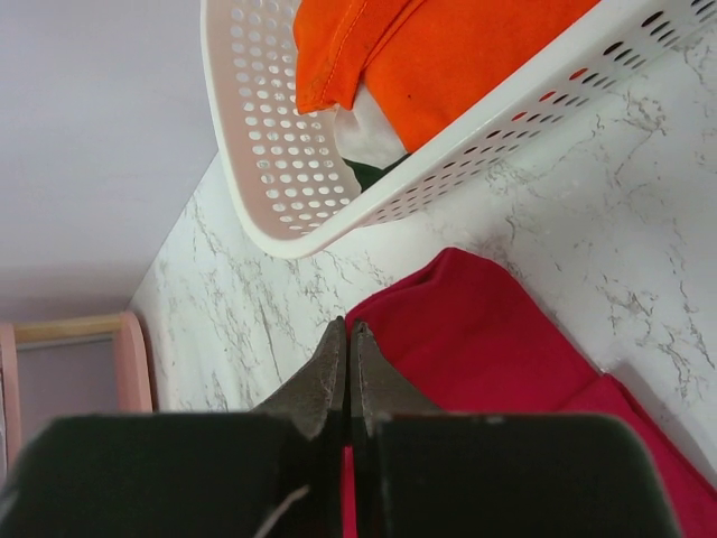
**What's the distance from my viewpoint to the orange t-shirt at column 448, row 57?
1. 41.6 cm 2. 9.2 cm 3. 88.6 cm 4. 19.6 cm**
4

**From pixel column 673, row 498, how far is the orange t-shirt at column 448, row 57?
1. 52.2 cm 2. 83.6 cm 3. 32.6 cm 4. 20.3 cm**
4

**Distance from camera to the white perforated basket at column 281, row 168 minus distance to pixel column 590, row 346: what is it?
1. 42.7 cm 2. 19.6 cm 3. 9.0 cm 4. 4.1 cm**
3

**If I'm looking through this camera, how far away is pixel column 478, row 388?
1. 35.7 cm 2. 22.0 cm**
2

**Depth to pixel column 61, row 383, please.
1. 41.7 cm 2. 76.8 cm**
2

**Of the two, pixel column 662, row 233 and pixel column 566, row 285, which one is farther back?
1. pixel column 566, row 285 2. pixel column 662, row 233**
1

